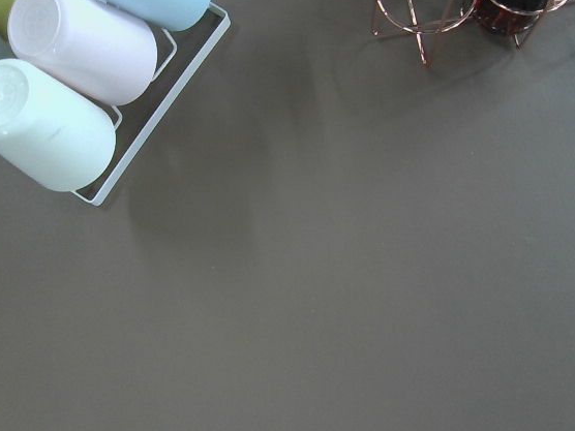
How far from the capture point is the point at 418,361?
0.399 m

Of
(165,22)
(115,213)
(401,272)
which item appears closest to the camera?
(165,22)

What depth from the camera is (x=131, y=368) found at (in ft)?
1.380

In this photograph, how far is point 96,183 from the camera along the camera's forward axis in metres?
0.458

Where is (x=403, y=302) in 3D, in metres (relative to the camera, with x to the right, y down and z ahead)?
(0.100, 0.075, 0.410)

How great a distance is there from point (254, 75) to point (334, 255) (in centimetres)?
19.0

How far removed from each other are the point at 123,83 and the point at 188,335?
0.705 ft

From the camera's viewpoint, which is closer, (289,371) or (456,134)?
(289,371)

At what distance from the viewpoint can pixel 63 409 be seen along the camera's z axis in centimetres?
41.9

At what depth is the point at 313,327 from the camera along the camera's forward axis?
413 mm

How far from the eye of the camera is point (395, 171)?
0.435 metres

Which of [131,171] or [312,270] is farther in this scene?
[131,171]

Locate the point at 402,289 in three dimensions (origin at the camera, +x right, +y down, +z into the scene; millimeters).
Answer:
(100, 65, 413)

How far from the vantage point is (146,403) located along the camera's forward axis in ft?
1.355

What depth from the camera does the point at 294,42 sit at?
47.2 cm

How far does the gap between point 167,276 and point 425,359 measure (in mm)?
237

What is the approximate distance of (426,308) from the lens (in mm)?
407

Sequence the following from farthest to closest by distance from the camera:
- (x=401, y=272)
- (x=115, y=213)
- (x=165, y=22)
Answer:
(x=115, y=213)
(x=401, y=272)
(x=165, y=22)

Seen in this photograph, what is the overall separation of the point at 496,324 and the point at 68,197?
1.320 feet

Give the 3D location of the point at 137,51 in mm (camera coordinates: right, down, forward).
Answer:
(-113, -123, 367)

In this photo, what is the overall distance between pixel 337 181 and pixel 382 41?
0.145 m

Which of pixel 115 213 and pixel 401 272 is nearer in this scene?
pixel 401 272
